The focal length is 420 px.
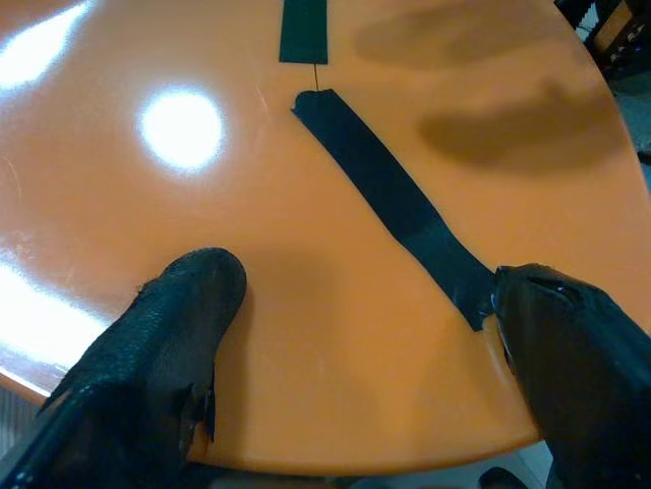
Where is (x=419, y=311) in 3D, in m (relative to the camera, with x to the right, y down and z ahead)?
(0.024, 0.017, 0.108)

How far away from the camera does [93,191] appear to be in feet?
0.38

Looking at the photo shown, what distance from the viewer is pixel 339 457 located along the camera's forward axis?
0.292ft

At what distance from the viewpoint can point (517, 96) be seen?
0.497 ft

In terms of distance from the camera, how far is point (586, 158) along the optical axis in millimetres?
136

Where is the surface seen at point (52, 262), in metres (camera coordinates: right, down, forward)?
(-0.070, 0.005, 0.104)

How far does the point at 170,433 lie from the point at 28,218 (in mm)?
80

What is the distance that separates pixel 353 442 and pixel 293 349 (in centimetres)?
2.5

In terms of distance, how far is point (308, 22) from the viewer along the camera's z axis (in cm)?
15.8

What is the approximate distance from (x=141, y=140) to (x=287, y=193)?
4.9 cm

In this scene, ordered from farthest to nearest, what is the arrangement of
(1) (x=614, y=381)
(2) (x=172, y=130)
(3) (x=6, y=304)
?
(2) (x=172, y=130)
(3) (x=6, y=304)
(1) (x=614, y=381)

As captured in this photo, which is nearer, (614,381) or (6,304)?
(614,381)

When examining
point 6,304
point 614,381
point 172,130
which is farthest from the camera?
point 172,130

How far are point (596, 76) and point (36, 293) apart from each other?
7.66 inches

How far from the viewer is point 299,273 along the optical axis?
0.11m

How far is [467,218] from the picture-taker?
123 millimetres

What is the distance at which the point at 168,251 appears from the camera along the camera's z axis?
11.0cm

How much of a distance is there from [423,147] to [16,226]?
0.12 metres

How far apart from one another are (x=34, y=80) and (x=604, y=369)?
17.2 centimetres

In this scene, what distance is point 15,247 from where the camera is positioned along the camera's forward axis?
0.344 feet

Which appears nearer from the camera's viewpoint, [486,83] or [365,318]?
[365,318]

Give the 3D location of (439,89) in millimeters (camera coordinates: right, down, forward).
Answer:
(41, -57, 151)

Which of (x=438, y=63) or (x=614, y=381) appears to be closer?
(x=614, y=381)
